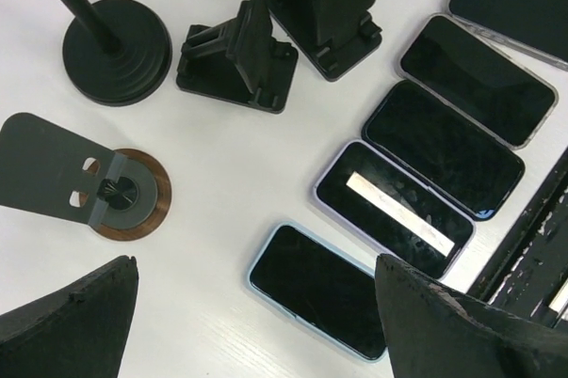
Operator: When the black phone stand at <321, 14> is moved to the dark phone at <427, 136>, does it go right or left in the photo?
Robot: Right.
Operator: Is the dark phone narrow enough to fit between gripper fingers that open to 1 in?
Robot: No.
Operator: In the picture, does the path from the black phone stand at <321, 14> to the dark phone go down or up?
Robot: Down.
